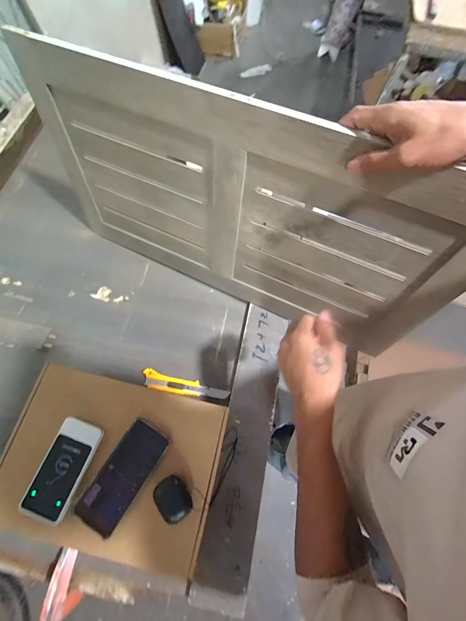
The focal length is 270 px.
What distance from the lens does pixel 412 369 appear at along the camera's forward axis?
1168mm

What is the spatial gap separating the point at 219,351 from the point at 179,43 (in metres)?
2.389

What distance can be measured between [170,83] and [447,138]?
321mm

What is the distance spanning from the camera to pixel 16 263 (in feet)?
2.259

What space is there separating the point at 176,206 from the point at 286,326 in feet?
1.148

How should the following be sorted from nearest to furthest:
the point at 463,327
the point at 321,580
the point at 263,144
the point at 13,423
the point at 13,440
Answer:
the point at 321,580, the point at 263,144, the point at 13,440, the point at 13,423, the point at 463,327

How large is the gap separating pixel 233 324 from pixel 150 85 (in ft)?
1.479

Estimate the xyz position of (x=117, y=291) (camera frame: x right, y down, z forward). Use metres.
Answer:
(-0.280, -0.046, 0.668)

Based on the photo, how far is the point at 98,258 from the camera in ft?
2.292

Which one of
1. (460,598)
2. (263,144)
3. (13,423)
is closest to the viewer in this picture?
(460,598)

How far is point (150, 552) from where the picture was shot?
40.8 cm

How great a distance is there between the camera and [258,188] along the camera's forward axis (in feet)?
1.369

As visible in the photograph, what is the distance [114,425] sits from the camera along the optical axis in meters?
0.486

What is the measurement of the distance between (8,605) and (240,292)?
1.387 metres

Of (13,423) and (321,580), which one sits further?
(13,423)

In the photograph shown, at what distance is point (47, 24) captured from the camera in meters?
1.153

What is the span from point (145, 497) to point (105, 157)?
591 mm

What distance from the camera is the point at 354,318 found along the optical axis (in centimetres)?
54.0

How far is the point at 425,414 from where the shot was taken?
239 mm

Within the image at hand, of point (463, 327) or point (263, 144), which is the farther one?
point (463, 327)

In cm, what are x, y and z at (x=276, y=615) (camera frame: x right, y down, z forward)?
(17.3, 120.6, 108.7)

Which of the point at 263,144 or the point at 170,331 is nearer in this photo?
the point at 263,144

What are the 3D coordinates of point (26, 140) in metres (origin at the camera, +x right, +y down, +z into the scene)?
(-0.621, -0.509, 0.825)
